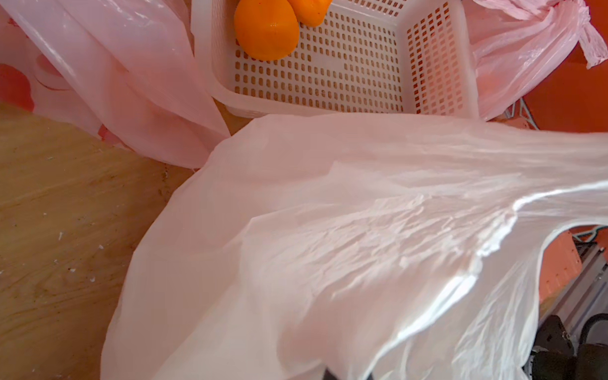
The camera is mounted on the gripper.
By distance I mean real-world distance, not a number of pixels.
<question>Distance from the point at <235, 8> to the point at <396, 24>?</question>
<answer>27.8 centimetres.</answer>
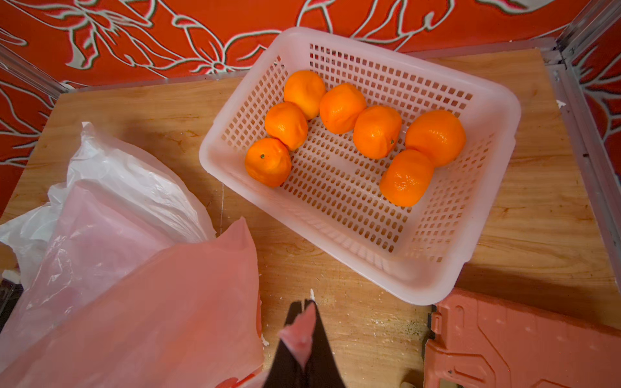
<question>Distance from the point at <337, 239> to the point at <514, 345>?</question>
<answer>20.6 centimetres.</answer>
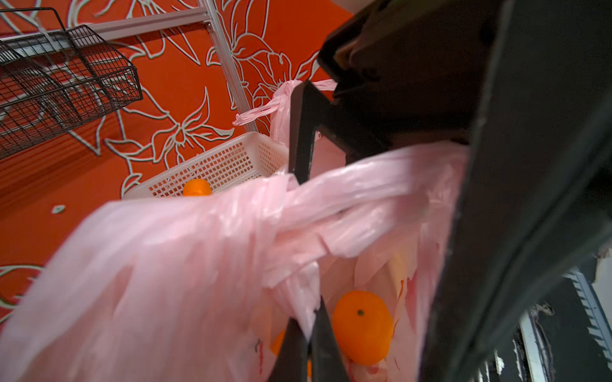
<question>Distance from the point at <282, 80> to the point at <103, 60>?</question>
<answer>45.2 centimetres.</answer>
